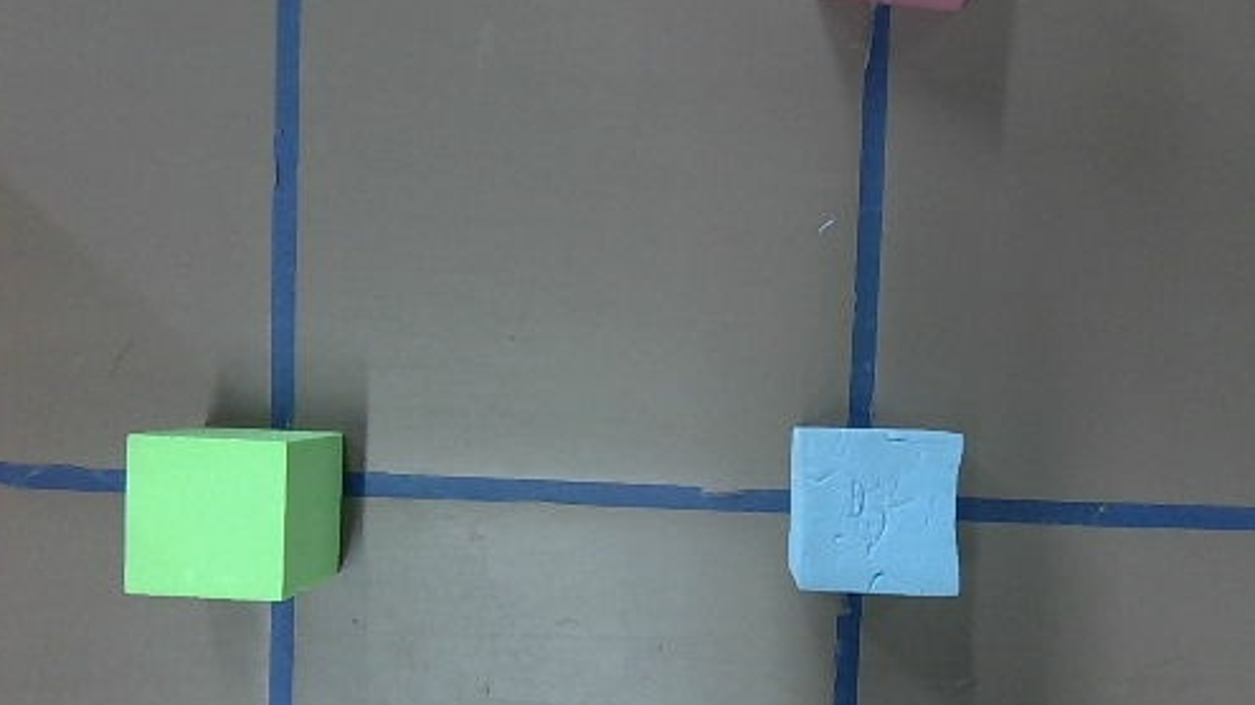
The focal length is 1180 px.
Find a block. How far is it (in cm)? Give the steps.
Pixel: (231, 505)
Edge pixels: (128, 514), (338, 514)
Size in pixels = 338 - 128 = 210 px
Actual size ≈ 7.8 cm
Depth = focal length × actual size / size in pixels = 1180 × 7.8 / 210 = 43.8 cm
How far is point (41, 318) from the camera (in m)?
0.497
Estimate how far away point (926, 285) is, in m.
0.484
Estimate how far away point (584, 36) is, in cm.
48.1
